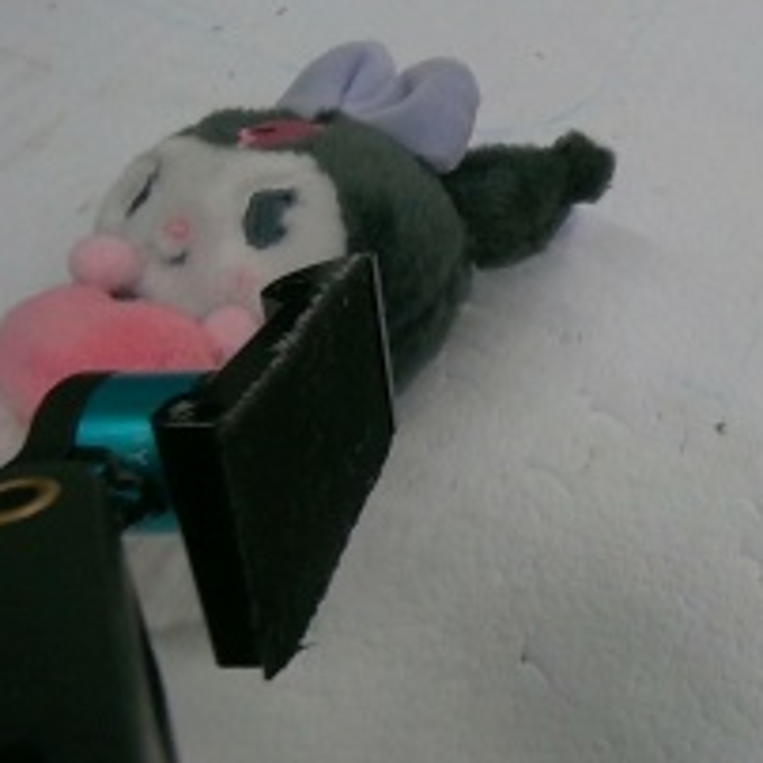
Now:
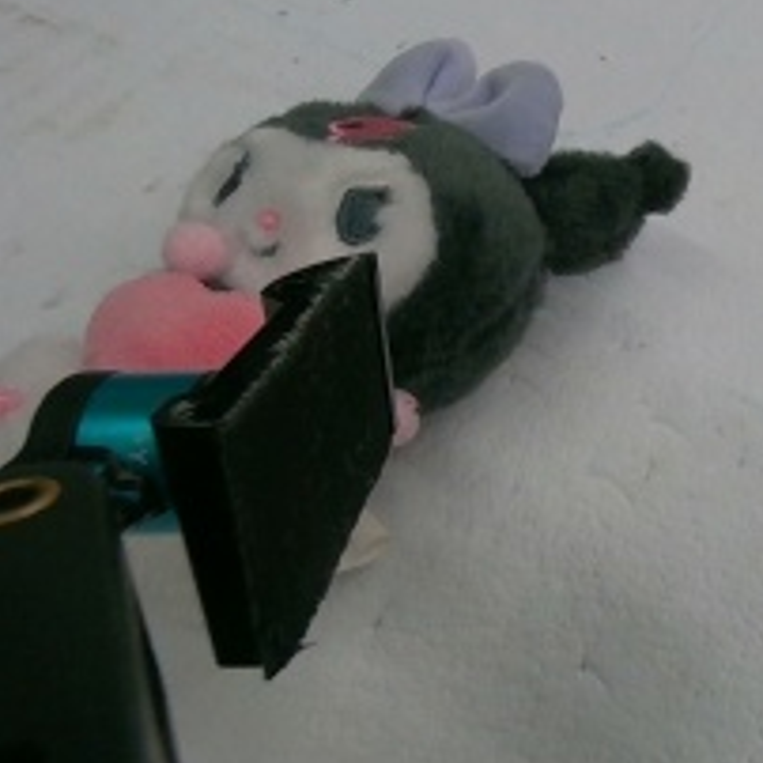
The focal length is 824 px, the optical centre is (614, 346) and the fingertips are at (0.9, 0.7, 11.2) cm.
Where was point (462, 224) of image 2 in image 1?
[372, 222]
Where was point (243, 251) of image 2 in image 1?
[153, 260]
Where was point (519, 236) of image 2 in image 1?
[435, 231]
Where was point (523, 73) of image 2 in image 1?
[437, 70]
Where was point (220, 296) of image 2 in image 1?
[126, 305]
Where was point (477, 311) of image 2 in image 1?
[393, 308]
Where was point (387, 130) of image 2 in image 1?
[298, 133]
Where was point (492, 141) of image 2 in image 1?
[406, 139]
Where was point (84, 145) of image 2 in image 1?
[18, 170]
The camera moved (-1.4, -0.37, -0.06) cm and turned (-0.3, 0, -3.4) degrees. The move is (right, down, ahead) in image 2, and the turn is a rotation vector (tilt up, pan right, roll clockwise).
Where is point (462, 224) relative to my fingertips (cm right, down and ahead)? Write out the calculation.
Match in image 1: (372, 222)
Lens distortion: small
With the camera's turn undone = (372, 222) rotated by (0.3, 0, 3.4) degrees = (380, 203)
Disparity in x = 380 − 462 = -82 px
Pixels from centre = 380 − 614 = -234 px
Depth = (focal length × move right − pixels from centre × move ahead) ÷ disparity = (824 × (-1.4) − (-234) × (-0.06)) ÷ (-82) = (-1153.6 − 14.04) ÷ (-82) = -1167.64 ÷ (-82) = 14.2 cm
Right of the camera = (x − centre x) × depth ÷ focal length = (462 − 614) × 14.2 ÷ 824 = -2.6 cm
Down from the camera = (y − centre y) × depth ÷ focal length = (224 − 346) × 14.2 ÷ 824 = -2.1 cm
From the fingertips = (right, down, depth) − fingertips = (-2.6, -2.1, 14.2) − (0.9, 0.7, 11.2) = (-3.5, -2.8, 3.0) cm
Would the fingertips close on that exact spot? no
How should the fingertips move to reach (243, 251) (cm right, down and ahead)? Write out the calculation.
Match in image 1: (153, 260)
Lens distortion: small
With the camera's turn undone = (153, 260) rotated by (0.3, 0, 3.4) degrees = (159, 228)
Disparity in x = 159 − 243 = -84 px
Pixels from centre = 159 − 614 = -455 px
Depth = (focal length × move right − pixels from centre × move ahead) ÷ disparity = (824 × (-1.4) − (-455) × (-0.06)) ÷ (-84) = (-1153.6 − 27.3) ÷ (-84) = -1180.9 ÷ (-84) = 14.1 cm
Right of the camera = (x − centre x) × depth ÷ focal length = (243 − 614) × 14.1 ÷ 824 = -6.3 cm
Down from the camera = (y − centre y) × depth ÷ focal length = (251 − 346) × 14.1 ÷ 824 = -1.6 cm
From the fingertips = (right, down, depth) − fingertips = (-6.3, -1.6, 14.1) − (0.9, 0.7, 11.2) = (-7.2, -2.3, 2.9) cm
Would the fingertips close on that exact spot? no
